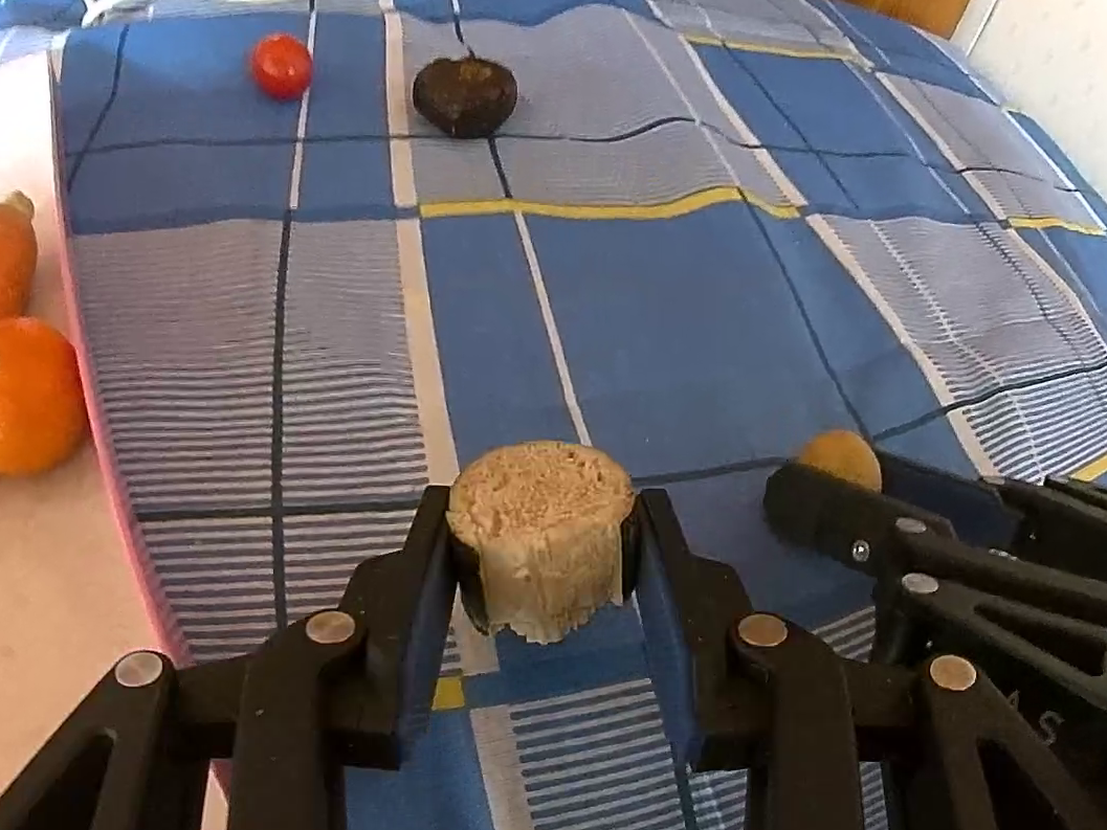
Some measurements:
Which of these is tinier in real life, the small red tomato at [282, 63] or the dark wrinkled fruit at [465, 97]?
small red tomato

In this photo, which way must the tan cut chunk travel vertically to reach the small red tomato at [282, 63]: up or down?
up

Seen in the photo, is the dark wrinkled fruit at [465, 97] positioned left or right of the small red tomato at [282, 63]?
right

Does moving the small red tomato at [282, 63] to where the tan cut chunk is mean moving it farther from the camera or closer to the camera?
closer

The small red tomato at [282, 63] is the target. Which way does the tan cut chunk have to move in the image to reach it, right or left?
left

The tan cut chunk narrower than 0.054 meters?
yes

